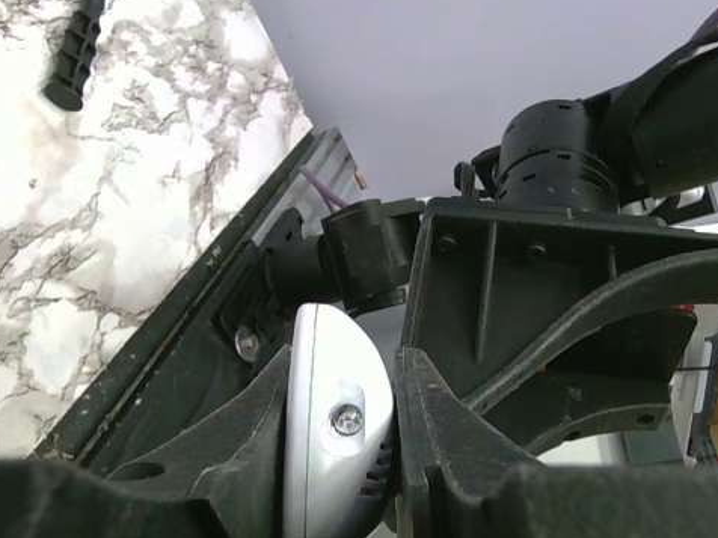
Prompt: How do the point at (599, 232) and the point at (162, 291) compare, which is closer to the camera?
Response: the point at (599, 232)

Prompt: depth from camera for the point at (561, 368)
Response: 23.4 cm

Prompt: Does the point at (607, 238) sit beyond the 8.5 cm mark from the camera? Yes or no?
Response: yes

Prompt: Tell me how far into the scene the point at (515, 86) sits, measured from the camera.
Response: 69.6 cm

Prompt: How far apart are the point at (599, 232) and the point at (515, 86) in real space, point to point?
Response: 56.0 cm

Prompt: how far the point at (98, 309) from the point at (561, 368)
Response: 27.4 cm

Prompt: Say the depth of the point at (462, 353).
Response: 17.6 cm

Prompt: i need the depth for the point at (98, 309)
Response: 36.5 cm

